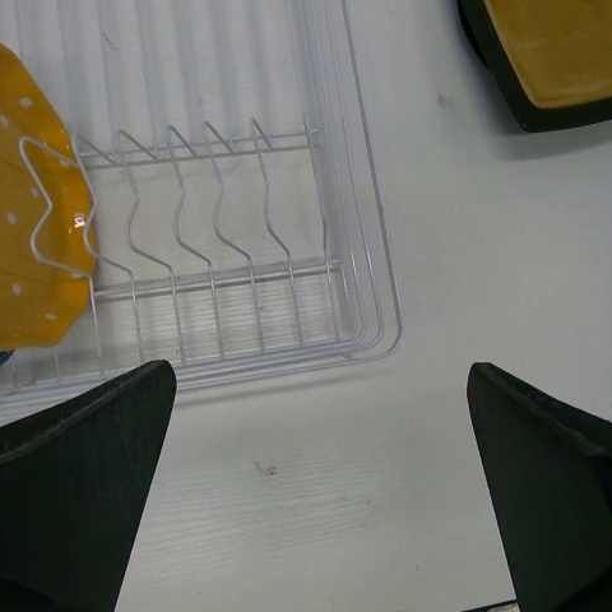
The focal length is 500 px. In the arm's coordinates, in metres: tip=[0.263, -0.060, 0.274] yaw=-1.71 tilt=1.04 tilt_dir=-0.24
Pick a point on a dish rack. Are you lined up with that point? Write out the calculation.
Dish rack: at (212, 114)
Where the gripper would land if it went straight down: (279, 380)
Gap right in the image ≈ -0.063 m
Gap up in the image ≈ 0.222 m
Image right, in the arm's axes = (cos(yaw), sin(yaw)) = (cos(-1.71), sin(-1.71)) = (-0.139, -0.990)
Image up, in the arm's axes = (-sin(yaw), cos(yaw)) = (0.990, -0.139)
Move = gap right × image right + gap up × image up = -0.063 × (-0.139, -0.990) + 0.222 × (0.990, -0.139) = (0.229, 0.032) m
New position = tip + move = (0.263, -0.060) + (0.229, 0.032) = (0.492, -0.028) m
Distance to move = √(0.229² + 0.032²) = 0.231 m
Lined up (within 0.02 m)? 0.231 ≥ 0.02, so no
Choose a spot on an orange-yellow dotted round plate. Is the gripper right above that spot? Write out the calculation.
Orange-yellow dotted round plate: at (3, 298)
Where the gripper would land if it went straight down: (279, 380)
Gap right in the image ≈ -0.169 m
Gap up in the image ≈ 0.044 m
Image right, in the arm's axes = (cos(yaw), sin(yaw)) = (cos(-1.71), sin(-1.71)) = (-0.139, -0.990)
Image up, in the arm's axes = (-sin(yaw), cos(yaw)) = (0.990, -0.139)
Move = gap right × image right + gap up × image up = -0.169 × (-0.139, -0.990) + 0.044 × (0.990, -0.139) = (0.067, 0.161) m
New position = tip + move = (0.263, -0.060) + (0.067, 0.161) = (0.330, 0.101) m
Distance to move = √(0.067² + 0.161²) = 0.174 m
Lined up (within 0.02 m)? 0.174 ≥ 0.02, so no
